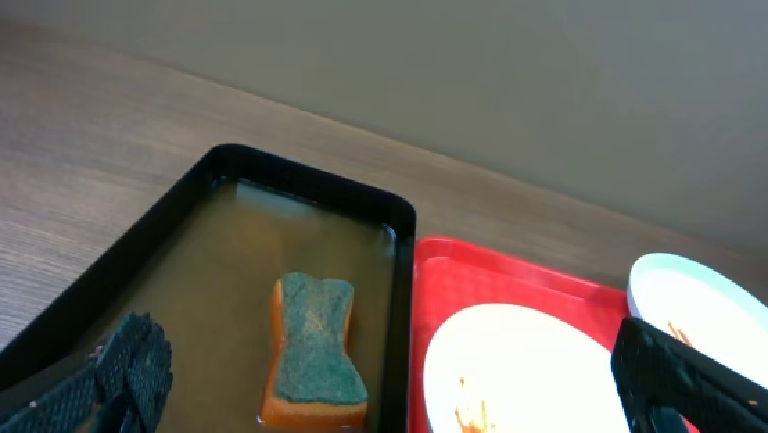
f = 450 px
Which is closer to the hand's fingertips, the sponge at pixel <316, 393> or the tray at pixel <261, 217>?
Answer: the sponge
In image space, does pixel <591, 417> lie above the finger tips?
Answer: no
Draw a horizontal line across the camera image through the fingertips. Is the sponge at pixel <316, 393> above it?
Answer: no
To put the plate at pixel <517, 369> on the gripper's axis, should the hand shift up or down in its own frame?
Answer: down
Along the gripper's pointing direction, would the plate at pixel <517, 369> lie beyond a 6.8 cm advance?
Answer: yes
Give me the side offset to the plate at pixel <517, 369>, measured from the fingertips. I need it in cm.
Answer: right: 9.3 cm
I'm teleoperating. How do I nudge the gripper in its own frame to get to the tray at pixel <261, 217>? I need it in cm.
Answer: left: 10.8 cm / down: 11.8 cm / forward: 25.4 cm
